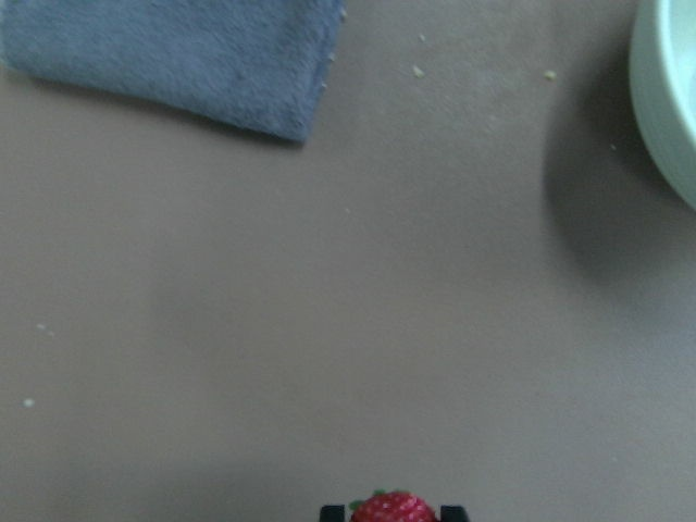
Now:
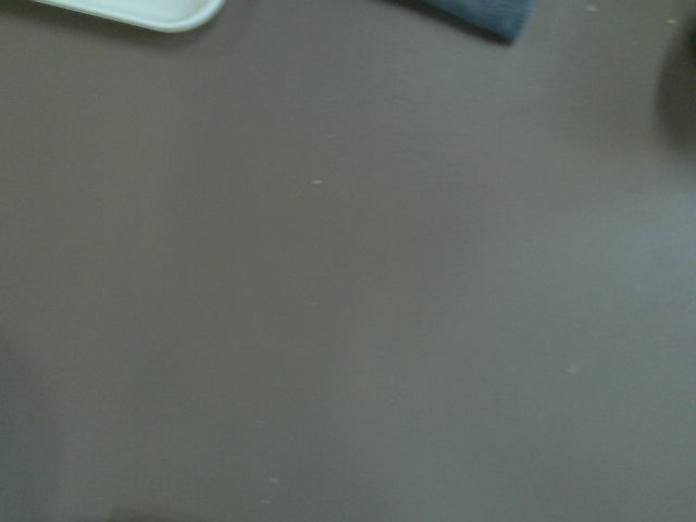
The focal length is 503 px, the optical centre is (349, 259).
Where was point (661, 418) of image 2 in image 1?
out of view
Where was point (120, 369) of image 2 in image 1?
out of view
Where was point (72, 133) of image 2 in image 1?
out of view
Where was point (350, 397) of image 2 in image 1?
out of view
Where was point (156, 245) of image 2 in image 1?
out of view
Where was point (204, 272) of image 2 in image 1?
out of view
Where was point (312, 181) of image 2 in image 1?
[19, 400]
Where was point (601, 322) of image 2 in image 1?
out of view
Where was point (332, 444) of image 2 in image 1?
out of view
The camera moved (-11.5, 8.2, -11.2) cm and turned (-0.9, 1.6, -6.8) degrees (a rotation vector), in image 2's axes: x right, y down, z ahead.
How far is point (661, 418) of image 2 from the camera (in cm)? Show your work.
Match in image 1: out of view, so can't triangulate
Depth ≈ 29.5 cm
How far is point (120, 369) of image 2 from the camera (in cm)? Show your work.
Match in image 1: out of view, so can't triangulate
Depth ≈ 29.7 cm
